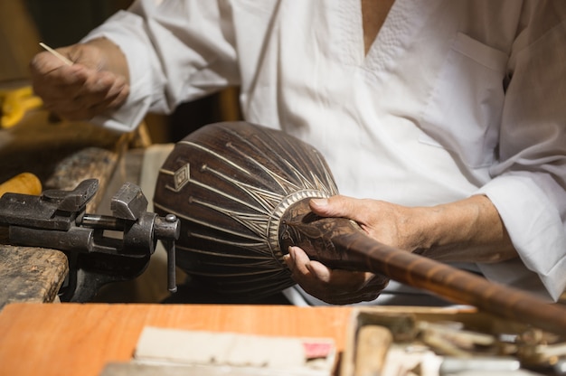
Edge to edge, the drum-shaped wooden body @ 237,203 spans 0.190 m.
The breadth of the small stick in hand is about 0.005 m.
The drum-shaped wooden body @ 237,203 lies at roughly 1.067 m from the camera.
